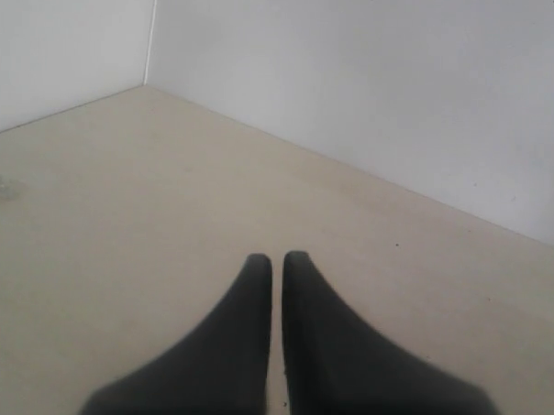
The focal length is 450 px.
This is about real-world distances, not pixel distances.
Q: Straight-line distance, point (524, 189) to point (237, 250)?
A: ~410 mm
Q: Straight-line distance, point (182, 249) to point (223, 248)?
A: ~39 mm
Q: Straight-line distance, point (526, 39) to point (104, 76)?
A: ~556 mm
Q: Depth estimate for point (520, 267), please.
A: ~564 mm
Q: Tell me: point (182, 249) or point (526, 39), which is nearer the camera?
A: point (182, 249)
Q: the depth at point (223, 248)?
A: ~435 mm
